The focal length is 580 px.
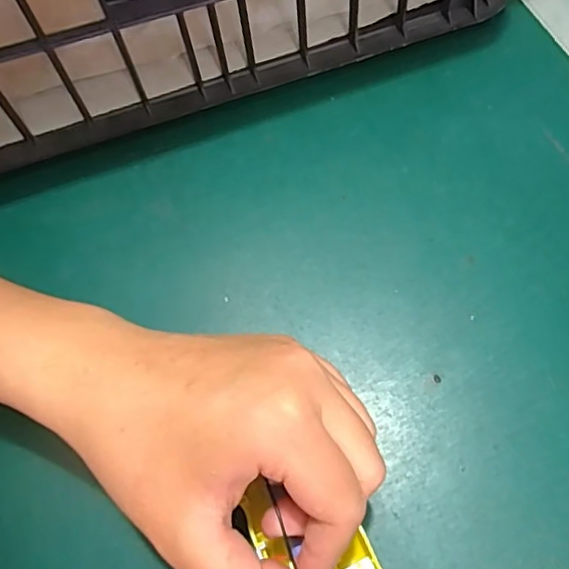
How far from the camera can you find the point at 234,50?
36.7cm

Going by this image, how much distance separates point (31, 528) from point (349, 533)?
149 mm

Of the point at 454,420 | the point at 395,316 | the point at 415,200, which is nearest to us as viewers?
the point at 454,420

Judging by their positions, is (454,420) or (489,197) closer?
(454,420)

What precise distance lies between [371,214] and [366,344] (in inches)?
3.03

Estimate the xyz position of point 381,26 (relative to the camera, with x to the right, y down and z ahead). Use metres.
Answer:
(0.063, -0.162, 0.360)

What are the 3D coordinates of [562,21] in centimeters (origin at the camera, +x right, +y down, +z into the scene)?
(18.6, -17.6, 36.6)

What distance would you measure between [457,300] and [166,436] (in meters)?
0.164

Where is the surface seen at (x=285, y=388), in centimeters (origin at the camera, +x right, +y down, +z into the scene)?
(0.1, 3.3, 18.5)

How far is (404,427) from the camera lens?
0.263 m

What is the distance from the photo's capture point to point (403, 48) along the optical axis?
14.03 inches

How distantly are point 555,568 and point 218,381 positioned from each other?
167 millimetres

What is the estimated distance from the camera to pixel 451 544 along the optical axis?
24.1 cm

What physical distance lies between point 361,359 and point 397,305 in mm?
35

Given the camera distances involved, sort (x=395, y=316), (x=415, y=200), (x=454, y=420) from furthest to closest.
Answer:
(x=415, y=200), (x=395, y=316), (x=454, y=420)

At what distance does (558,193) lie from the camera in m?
0.311

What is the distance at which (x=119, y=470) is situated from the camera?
0.644 feet

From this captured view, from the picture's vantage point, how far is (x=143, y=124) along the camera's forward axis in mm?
346

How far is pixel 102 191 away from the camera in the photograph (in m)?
0.335

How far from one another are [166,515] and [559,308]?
0.210 m

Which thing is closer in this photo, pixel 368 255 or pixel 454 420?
pixel 454 420

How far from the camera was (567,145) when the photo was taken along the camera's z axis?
12.79 inches
